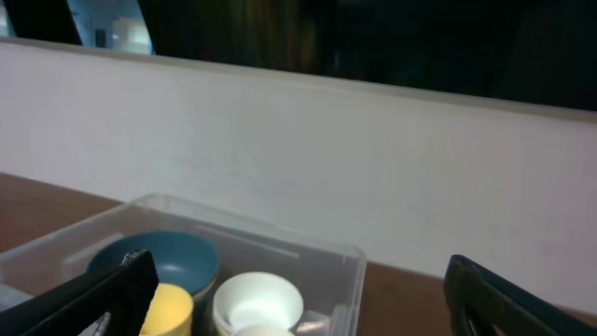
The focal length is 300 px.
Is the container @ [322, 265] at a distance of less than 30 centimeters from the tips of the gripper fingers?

No

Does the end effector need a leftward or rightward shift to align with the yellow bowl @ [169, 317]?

From what I can see, left.

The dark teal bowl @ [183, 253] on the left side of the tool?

Yes

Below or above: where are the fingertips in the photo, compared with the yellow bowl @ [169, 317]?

The fingertips appear above the yellow bowl @ [169, 317] in the photo.

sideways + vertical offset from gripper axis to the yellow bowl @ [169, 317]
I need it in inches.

In the end effector's frame, pointing the fingers straight at the yellow bowl @ [169, 317] calls for a shift of 4.9 inches left and 7.2 inches down.

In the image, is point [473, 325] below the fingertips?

Yes.

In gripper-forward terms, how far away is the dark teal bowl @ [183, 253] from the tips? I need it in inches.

Close to 12.0 inches.

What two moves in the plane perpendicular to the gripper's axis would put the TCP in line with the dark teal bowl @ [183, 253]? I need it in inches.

Move the gripper 7.1 inches left and 9.9 inches down.

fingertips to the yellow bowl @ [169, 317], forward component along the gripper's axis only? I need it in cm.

13.2 centimeters more.

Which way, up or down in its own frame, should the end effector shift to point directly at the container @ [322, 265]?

For pointing at the container @ [322, 265], the required vertical shift in the gripper's own frame is down.

